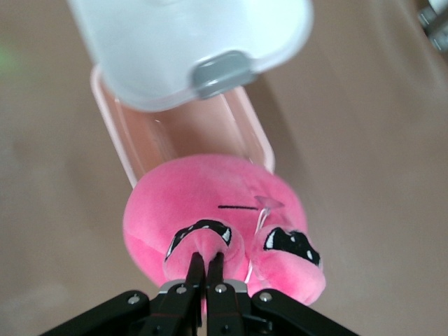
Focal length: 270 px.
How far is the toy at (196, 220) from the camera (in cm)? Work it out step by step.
Actual size ≈ 14.8 cm
Edges: (124, 211), (306, 234)
Apparent size = √((306 - 124)² + (234 - 211)²) = 183 px
Depth = focal length × actual size / apparent size = 270 × 14.8 / 183 = 21.8 cm
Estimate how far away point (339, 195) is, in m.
0.56
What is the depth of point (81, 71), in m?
0.63
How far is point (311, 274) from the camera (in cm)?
16.7
